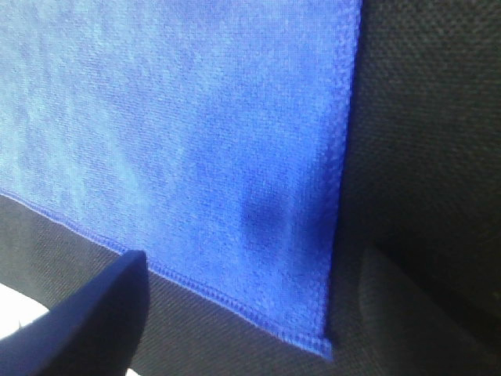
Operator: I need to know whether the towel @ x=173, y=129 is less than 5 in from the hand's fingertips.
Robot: yes
